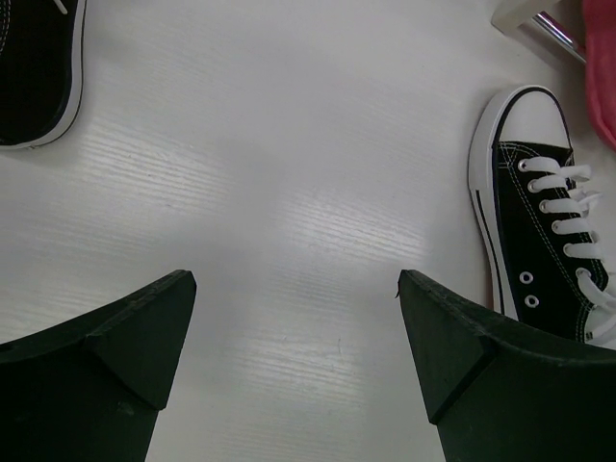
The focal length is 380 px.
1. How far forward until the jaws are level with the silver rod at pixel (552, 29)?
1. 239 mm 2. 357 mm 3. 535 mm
1.
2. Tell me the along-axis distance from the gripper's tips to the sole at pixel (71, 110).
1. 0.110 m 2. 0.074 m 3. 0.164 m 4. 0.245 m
1.
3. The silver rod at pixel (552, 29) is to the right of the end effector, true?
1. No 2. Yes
2.
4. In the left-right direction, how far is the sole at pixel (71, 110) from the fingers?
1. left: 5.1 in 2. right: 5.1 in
1.
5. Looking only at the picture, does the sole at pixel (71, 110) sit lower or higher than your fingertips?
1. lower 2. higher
2.
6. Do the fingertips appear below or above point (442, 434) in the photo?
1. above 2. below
1.
